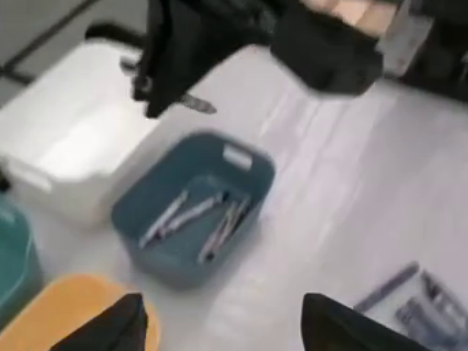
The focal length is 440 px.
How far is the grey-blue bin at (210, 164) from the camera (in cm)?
43.5
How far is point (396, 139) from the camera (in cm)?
52.2
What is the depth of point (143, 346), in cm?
9.9
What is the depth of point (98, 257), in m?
0.447
